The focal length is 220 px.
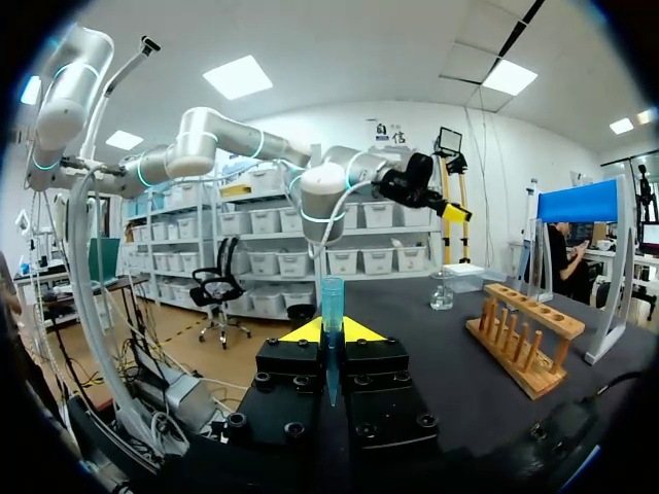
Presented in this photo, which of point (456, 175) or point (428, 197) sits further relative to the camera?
point (456, 175)

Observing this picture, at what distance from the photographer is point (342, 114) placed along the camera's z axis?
244.5 cm

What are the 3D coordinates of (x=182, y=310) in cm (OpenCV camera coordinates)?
(-205.9, 95.6, 233.2)

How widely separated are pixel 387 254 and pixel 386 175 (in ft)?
4.98

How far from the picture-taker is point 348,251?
1.96 m

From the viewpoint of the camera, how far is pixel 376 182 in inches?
17.18

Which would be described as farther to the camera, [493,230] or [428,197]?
[493,230]

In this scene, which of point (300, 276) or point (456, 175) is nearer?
point (300, 276)

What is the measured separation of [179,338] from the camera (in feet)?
5.21

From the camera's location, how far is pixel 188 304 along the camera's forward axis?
226.5cm

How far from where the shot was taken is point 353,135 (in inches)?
95.87

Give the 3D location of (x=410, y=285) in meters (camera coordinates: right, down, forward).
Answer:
(0.267, 0.158, 0.716)

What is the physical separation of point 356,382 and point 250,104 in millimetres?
3064

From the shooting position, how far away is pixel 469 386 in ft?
0.62

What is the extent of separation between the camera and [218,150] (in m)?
2.67

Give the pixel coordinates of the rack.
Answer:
[526,344]

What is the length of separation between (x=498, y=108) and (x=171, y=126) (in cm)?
486.2

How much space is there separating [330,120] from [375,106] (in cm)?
62.4
